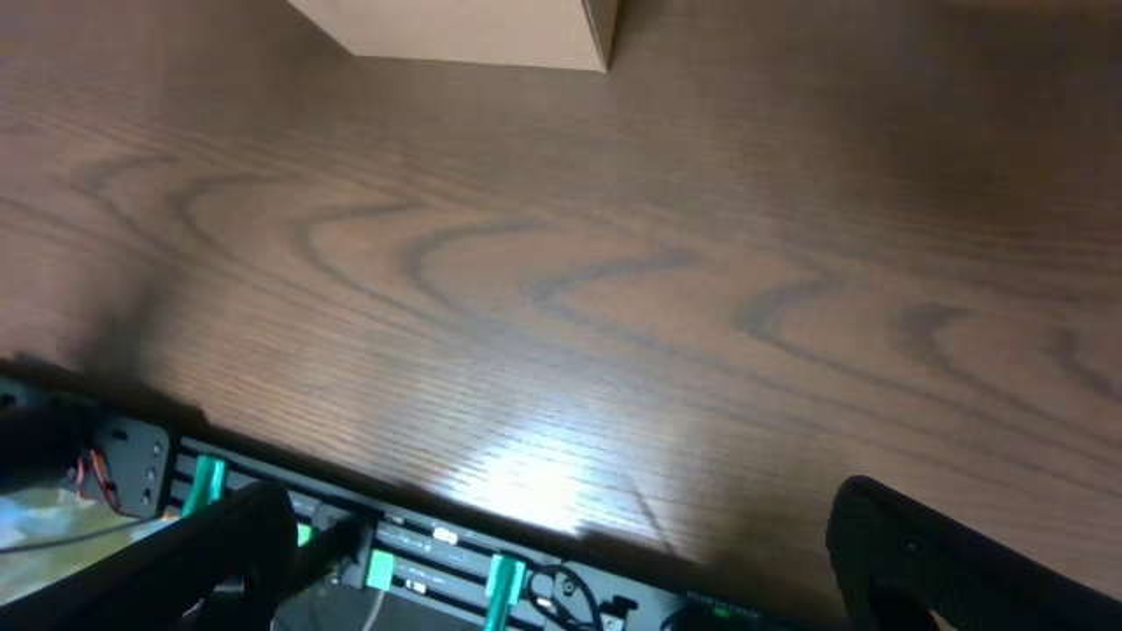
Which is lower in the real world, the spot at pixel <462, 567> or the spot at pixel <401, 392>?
spot at pixel <401, 392>
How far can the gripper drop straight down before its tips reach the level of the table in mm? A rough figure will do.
282
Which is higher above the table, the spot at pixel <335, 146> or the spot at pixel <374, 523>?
spot at pixel <374, 523>
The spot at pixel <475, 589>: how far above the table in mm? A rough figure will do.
22
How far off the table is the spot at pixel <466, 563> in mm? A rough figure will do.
21
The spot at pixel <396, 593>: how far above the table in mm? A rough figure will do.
22
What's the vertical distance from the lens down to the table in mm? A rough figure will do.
376
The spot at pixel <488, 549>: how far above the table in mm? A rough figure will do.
20
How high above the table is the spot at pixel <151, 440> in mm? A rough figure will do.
29
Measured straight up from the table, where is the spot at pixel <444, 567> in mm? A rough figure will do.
21
